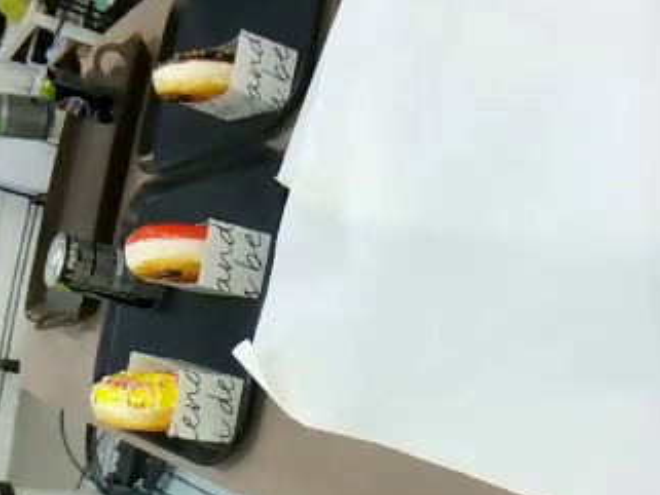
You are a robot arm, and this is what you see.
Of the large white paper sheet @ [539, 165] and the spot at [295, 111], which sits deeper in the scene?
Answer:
The spot at [295, 111].
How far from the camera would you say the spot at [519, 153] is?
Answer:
38.4 centimetres.
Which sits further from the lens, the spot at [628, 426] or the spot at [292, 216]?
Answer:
The spot at [292, 216].
